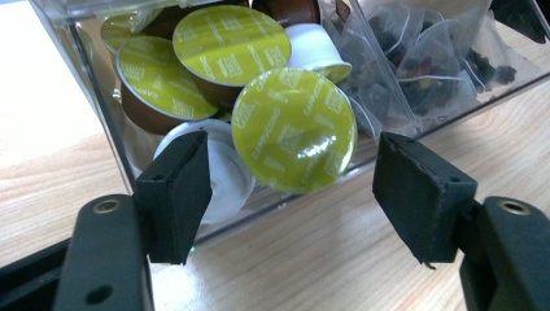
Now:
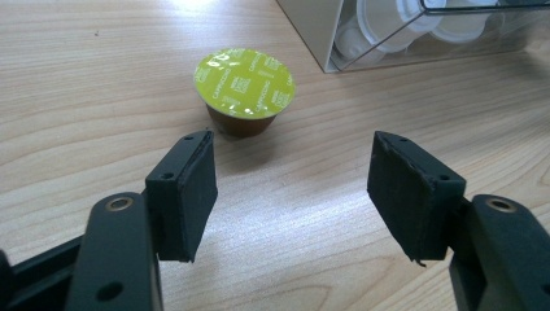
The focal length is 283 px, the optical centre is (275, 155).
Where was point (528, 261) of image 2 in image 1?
on the gripper
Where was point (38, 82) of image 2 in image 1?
out of view
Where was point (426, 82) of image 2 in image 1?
[306, 210]
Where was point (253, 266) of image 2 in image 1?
out of view
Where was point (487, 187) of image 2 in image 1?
out of view
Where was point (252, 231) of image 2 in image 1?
out of view
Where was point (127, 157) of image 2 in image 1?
out of view
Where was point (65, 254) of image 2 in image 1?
on the gripper
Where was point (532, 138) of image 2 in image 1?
[444, 269]
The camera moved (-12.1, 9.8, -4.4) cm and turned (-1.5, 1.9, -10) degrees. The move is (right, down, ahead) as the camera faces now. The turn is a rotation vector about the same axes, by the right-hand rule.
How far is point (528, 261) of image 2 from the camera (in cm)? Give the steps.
Match in image 1: it moves with the camera, so can't triangulate
Depth by eye ~ 5.3 cm
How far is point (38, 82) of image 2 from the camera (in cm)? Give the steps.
Match in image 1: out of view, so can't triangulate
Depth by eye ~ 16.7 cm
